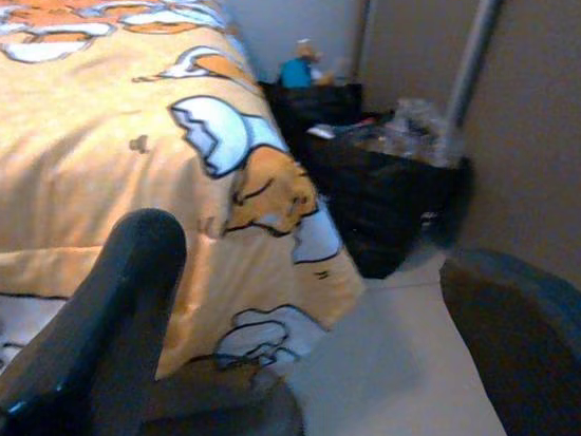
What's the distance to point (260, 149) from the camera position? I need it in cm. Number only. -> 52.6
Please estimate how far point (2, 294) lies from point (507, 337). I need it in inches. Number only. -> 21.1
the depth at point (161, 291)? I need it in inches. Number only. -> 3.4
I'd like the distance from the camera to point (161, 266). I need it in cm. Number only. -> 8.6
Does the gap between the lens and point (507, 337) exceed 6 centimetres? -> Yes.
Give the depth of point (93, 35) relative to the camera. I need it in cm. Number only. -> 69.1
